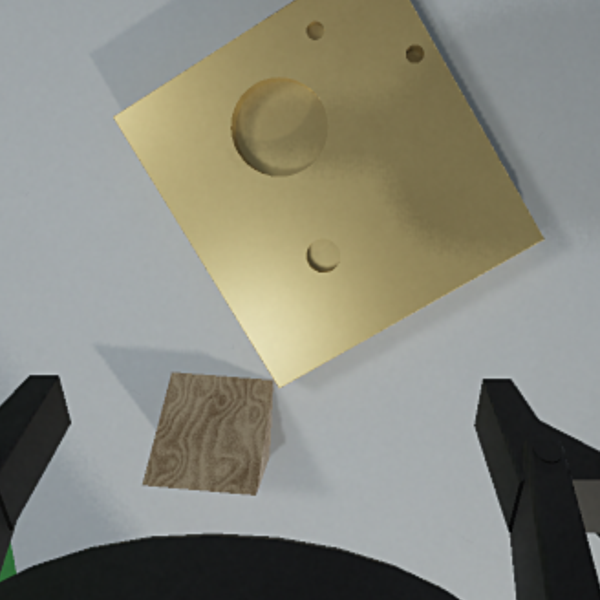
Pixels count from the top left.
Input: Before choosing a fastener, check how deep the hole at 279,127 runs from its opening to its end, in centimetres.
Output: 1 centimetre
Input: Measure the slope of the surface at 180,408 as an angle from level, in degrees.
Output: 42 degrees
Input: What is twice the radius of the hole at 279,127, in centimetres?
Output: 5 centimetres
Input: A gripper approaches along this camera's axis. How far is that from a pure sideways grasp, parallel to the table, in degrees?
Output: 77 degrees
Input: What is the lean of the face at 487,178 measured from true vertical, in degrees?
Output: 90 degrees
